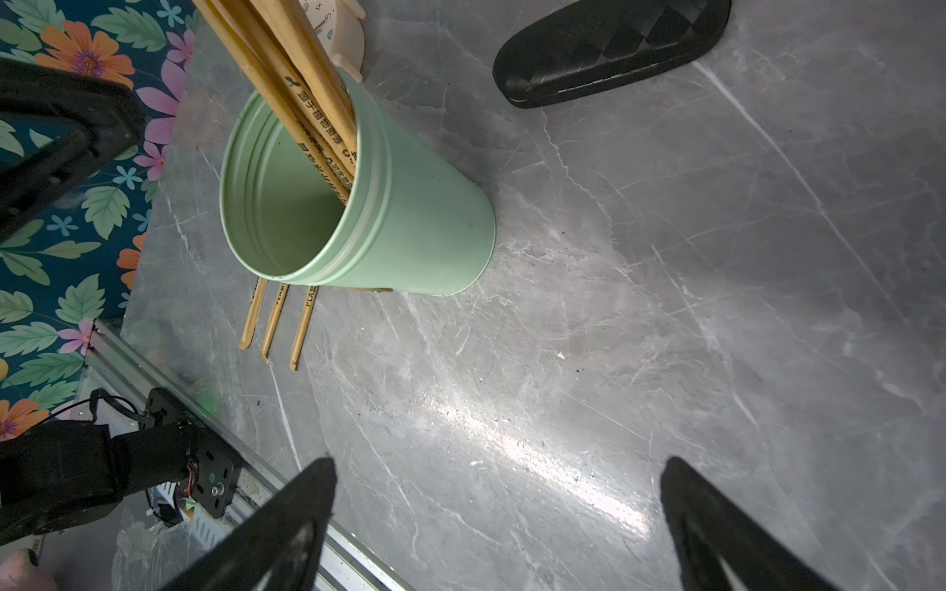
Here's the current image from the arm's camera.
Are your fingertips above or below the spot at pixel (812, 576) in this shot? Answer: Above.
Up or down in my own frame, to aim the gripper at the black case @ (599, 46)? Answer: Up.
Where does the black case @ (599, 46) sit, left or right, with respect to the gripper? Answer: Right.
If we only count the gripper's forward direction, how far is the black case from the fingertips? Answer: 21.3cm.
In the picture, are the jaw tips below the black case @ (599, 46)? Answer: Yes.
